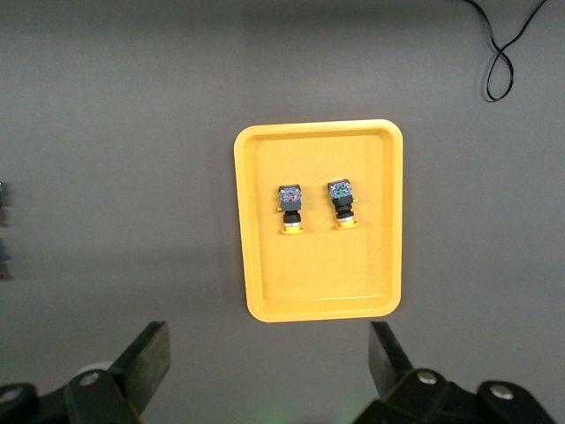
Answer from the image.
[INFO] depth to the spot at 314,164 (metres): 0.570
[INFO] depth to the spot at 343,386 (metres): 0.657
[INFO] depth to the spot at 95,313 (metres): 0.628
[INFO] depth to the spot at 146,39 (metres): 0.534
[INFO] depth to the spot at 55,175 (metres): 0.577
